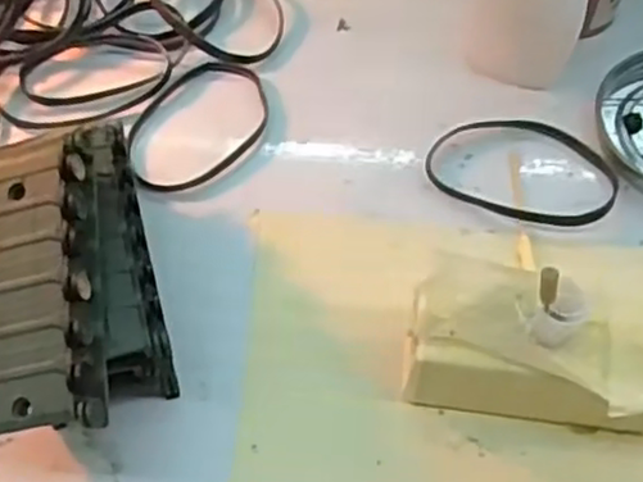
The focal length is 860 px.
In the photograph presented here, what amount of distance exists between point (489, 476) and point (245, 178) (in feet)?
0.463

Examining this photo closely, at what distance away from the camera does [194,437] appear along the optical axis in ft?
0.897

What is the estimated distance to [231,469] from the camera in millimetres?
268

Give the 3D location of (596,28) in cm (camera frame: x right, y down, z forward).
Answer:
(11.8, -9.1, 37.5)

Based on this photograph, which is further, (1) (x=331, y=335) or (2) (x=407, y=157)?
(2) (x=407, y=157)

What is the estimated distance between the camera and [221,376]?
0.285m

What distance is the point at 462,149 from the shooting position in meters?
0.339

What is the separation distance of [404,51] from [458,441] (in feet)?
0.572

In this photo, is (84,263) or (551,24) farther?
(551,24)

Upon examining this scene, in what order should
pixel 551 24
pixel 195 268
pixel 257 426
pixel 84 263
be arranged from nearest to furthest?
pixel 84 263
pixel 257 426
pixel 195 268
pixel 551 24

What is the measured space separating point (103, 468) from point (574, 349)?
0.148 metres

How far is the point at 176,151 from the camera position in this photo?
335 mm

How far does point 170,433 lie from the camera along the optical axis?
0.901 ft

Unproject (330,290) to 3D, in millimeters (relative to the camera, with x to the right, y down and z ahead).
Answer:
(3, 17, 304)

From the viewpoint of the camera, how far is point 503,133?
343mm

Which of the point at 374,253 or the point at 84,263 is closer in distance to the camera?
the point at 84,263

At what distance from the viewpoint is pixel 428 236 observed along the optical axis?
316 mm

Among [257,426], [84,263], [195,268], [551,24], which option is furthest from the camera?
[551,24]

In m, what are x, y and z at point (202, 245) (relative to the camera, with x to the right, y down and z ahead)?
(-0.044, 0.002, 0.312)

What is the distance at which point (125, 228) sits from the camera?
26.9 cm

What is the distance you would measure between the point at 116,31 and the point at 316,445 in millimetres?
204

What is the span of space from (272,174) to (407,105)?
65 millimetres

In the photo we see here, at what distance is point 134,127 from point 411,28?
0.129 metres
